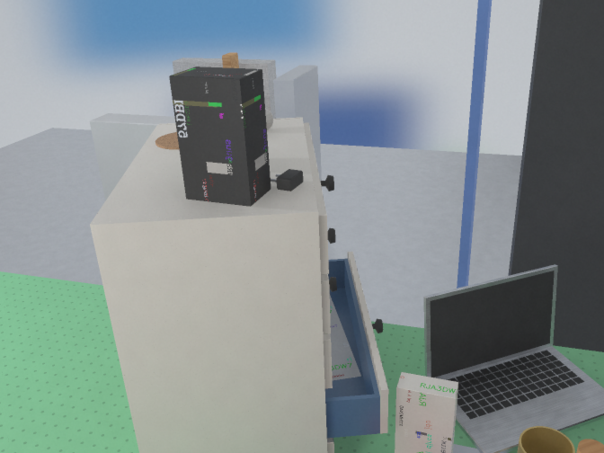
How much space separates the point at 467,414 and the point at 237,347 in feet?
1.63

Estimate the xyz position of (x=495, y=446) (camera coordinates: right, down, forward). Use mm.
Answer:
(334, 379, 1007)

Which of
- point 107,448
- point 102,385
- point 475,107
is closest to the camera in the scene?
point 107,448

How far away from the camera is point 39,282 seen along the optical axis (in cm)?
164.3

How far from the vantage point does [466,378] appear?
1.17 meters

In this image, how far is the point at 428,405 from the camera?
2.994 feet

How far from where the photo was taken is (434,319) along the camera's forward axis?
3.691 ft

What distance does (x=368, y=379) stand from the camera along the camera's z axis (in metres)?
0.97

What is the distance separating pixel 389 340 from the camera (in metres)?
1.32

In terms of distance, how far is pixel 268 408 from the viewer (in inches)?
34.71

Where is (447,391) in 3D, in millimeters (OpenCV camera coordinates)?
(224, 254, 904)

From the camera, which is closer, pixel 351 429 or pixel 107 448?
pixel 351 429

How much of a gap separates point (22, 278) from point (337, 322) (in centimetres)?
95.6

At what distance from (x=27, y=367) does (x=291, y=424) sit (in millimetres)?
704

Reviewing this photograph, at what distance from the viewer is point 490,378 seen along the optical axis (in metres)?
1.16

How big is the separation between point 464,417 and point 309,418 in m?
0.34

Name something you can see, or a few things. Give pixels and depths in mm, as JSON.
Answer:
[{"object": "box", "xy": [222, 134], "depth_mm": 749}, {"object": "laptop", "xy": [508, 360], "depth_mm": 1212}, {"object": "charger", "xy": [288, 180], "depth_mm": 813}]

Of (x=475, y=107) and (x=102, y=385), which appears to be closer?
(x=102, y=385)
